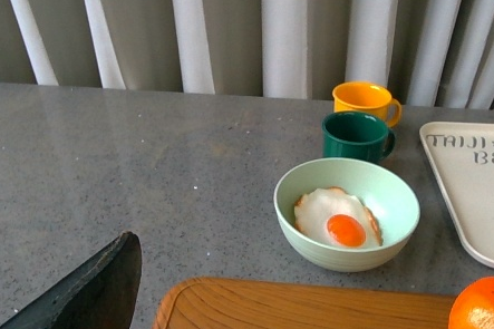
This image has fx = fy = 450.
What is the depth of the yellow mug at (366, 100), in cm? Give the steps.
Physical span: about 9.6 cm
Edges: (332, 90), (402, 111)
Apparent span = sqrt((402 - 332)^2 + (111 - 90)^2) = 73 px
Depth = focal length * physical span / apparent span = 450 * 9.6 / 73 = 59.2 cm
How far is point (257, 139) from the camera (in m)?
0.60
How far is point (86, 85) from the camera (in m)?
0.76
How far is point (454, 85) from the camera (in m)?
0.68
